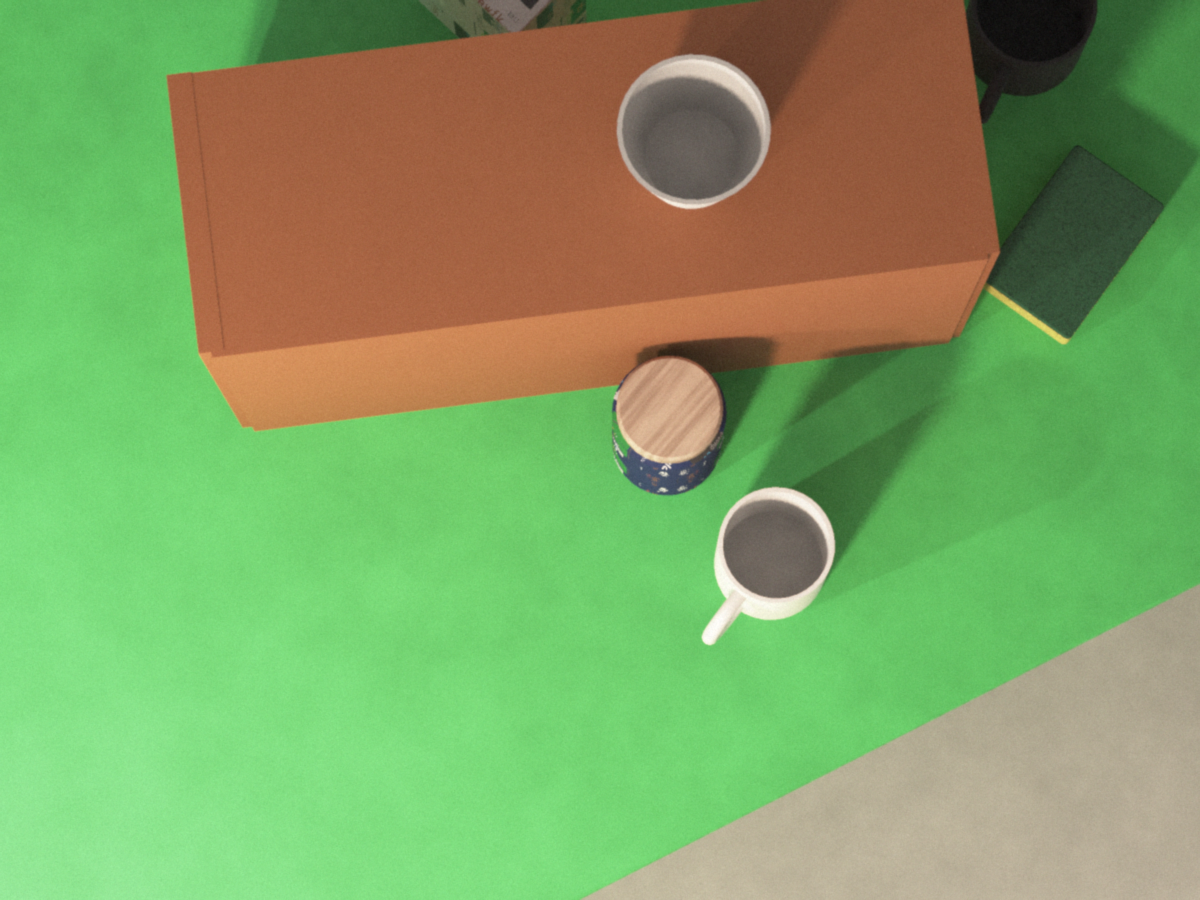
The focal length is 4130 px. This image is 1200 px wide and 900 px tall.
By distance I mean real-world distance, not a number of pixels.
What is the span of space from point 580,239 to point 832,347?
30.7 centimetres

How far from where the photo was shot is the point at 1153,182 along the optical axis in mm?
2828

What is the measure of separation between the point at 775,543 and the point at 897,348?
15.8 centimetres

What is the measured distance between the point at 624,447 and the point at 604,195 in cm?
21.3

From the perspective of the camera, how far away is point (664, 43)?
2535 millimetres

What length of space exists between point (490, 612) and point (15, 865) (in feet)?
1.182

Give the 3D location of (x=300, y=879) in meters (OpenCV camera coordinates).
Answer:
(-0.200, 0.287, 2.761)

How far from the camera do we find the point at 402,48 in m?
2.535

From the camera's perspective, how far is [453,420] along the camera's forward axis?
280.6 cm

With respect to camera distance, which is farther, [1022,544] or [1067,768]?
[1067,768]

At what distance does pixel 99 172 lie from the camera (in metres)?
2.832

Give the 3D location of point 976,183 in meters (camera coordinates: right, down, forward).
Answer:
(0.230, -0.163, 2.521)

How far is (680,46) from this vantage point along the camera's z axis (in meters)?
2.535

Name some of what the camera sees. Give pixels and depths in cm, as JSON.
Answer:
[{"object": "sponge", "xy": [1071, 244], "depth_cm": 279.4}]

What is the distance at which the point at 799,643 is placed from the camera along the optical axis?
278.3 centimetres

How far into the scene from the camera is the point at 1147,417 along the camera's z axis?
9.201 feet

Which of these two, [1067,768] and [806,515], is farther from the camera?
[1067,768]

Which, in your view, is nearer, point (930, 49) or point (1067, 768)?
point (930, 49)
